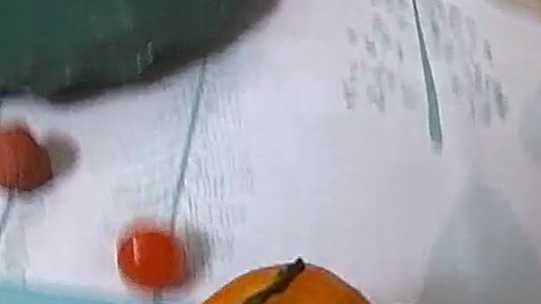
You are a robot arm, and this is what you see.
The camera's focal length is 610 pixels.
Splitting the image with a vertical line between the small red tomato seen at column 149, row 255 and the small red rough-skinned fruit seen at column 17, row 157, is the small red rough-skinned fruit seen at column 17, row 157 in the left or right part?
left
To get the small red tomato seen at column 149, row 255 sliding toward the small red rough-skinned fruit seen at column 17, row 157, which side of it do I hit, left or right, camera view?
right
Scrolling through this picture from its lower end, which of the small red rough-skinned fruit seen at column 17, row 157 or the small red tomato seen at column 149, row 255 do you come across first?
the small red tomato
